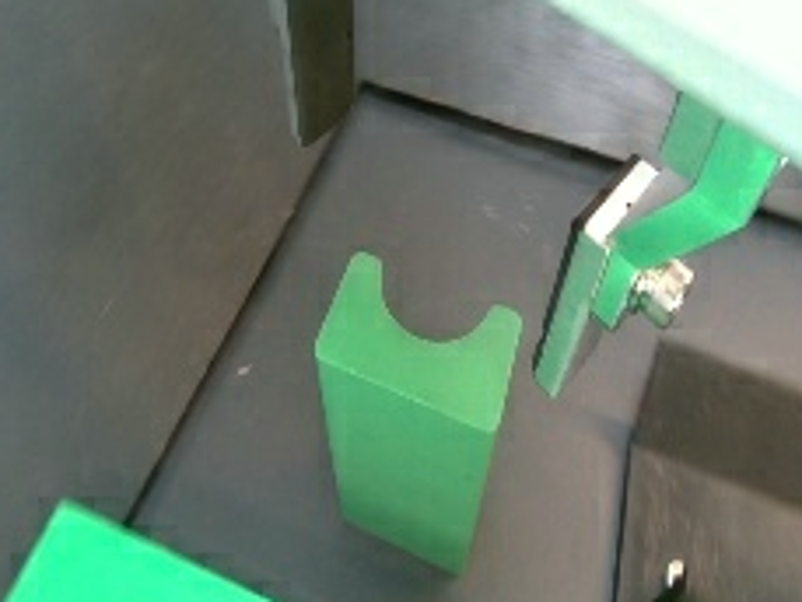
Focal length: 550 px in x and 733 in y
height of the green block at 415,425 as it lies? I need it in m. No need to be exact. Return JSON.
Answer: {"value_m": 0.10}
